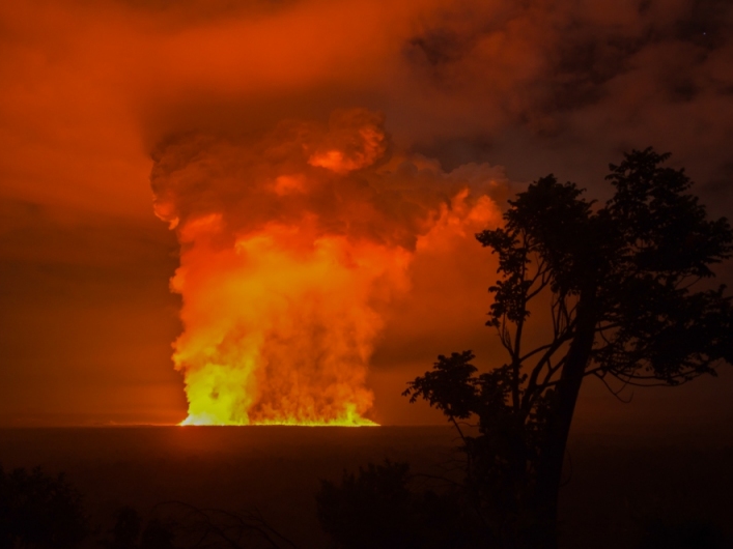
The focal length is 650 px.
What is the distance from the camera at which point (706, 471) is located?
52669mm

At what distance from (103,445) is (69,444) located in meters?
6.26

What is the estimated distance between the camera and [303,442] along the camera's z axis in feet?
229

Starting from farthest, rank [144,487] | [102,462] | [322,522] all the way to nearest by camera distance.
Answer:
[102,462] > [144,487] > [322,522]

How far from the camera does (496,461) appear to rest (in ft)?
48.7

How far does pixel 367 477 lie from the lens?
56.6ft

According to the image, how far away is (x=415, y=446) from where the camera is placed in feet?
224

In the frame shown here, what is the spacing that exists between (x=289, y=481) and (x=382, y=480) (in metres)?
34.9

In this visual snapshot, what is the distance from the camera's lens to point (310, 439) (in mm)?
73098

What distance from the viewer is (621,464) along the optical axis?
58182mm

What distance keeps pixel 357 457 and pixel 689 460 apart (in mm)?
30513

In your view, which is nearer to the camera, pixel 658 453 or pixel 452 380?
pixel 452 380

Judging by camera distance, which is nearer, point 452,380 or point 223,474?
point 452,380

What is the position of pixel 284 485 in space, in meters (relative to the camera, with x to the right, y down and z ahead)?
(-6.05, 15.60, 48.13)

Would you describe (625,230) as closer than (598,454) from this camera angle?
Yes

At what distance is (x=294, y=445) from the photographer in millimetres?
67281

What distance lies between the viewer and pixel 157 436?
7827cm

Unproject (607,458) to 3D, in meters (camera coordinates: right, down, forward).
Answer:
(23.16, 17.73, 62.84)

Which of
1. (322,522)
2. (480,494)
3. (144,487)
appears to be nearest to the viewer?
(480,494)

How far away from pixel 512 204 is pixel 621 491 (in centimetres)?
3733

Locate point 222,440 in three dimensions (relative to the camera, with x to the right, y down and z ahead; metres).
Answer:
(-15.26, 17.63, 68.94)

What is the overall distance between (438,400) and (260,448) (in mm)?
53017

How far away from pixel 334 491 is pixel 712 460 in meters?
54.1
